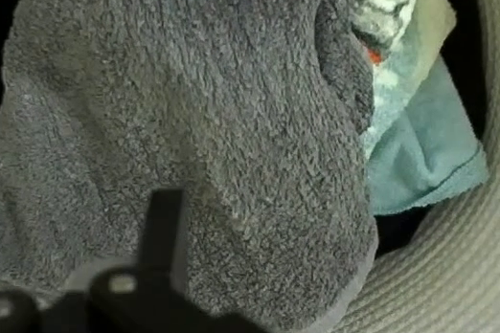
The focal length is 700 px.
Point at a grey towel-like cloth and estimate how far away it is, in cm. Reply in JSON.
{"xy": [188, 77], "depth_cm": 30.9}
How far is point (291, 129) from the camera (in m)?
0.318
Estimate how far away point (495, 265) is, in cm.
41.7
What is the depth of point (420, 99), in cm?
43.2
